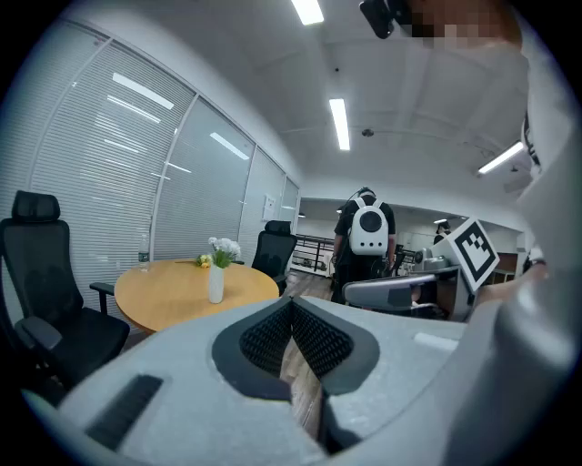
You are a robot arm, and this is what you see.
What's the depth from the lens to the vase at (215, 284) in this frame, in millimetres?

552 mm

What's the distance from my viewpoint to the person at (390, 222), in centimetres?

111.2 cm

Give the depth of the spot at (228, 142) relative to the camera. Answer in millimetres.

1437 mm

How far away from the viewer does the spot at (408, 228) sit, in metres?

3.516 m

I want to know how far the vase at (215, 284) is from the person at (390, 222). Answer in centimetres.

141.6 cm

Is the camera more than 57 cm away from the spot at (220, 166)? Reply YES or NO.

YES

